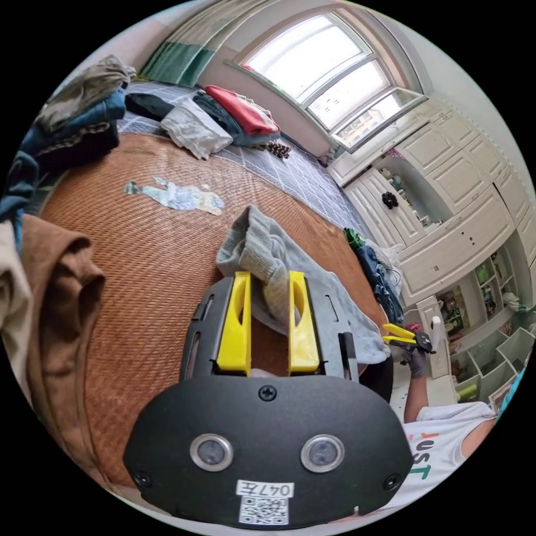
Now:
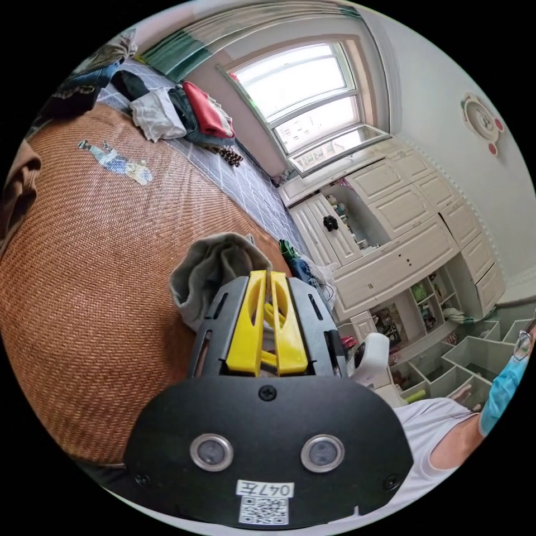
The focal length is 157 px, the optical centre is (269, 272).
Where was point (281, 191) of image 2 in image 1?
[331, 171]
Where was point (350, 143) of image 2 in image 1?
[389, 109]
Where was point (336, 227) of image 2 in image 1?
[396, 204]
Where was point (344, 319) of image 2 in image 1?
[411, 304]
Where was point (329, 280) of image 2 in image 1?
[395, 263]
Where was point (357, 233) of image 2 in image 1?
[419, 209]
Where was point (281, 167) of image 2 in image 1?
[325, 146]
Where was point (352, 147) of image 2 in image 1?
[393, 114]
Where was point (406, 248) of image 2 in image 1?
[468, 224]
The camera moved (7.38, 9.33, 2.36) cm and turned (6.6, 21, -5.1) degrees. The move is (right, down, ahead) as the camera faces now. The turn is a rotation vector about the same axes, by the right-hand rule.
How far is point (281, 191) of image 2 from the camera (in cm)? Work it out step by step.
In image 1: (331, 171)
Lens distortion: too large to triangulate
Estimated depth ~ 252.9 cm
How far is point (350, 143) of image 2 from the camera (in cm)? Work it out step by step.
In image 1: (389, 109)
Lens distortion: too large to triangulate
Estimated depth ~ 208.7 cm
